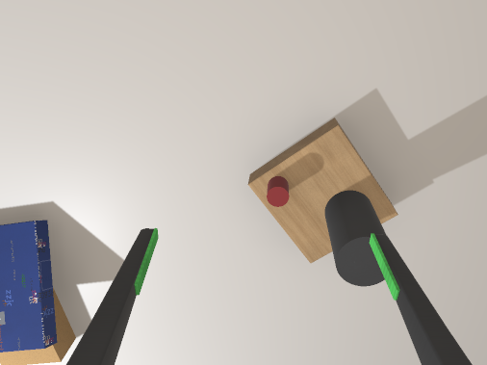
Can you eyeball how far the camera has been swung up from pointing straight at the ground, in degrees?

23 deg.

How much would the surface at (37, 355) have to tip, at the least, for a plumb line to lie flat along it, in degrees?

90 deg.

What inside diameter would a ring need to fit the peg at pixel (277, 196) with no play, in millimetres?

14 mm.

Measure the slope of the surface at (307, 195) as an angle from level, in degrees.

0 deg.

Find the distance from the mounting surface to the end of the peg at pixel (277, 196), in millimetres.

17 mm.

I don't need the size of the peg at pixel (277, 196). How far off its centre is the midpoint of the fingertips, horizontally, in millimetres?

15 mm.

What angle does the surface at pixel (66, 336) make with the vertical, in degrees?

0 deg.

